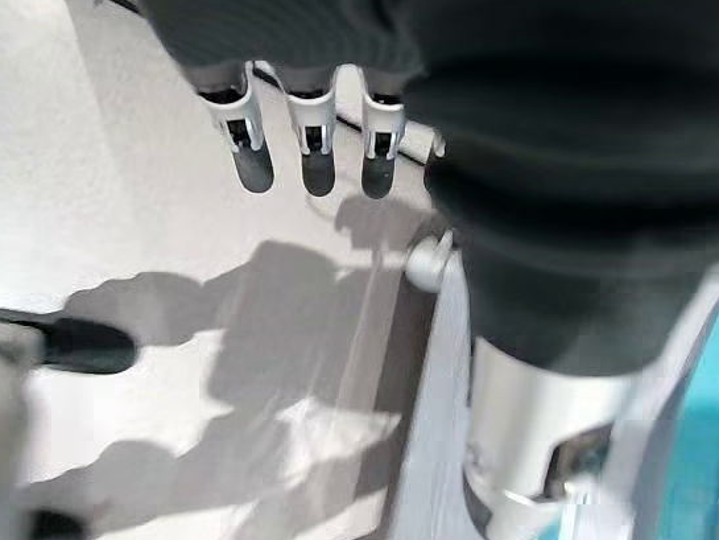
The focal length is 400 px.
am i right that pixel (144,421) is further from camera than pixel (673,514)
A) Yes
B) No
A
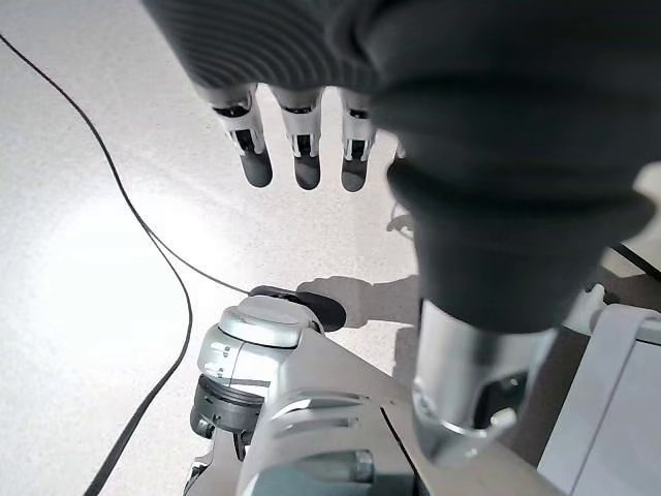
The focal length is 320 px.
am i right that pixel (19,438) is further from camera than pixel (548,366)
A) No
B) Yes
A
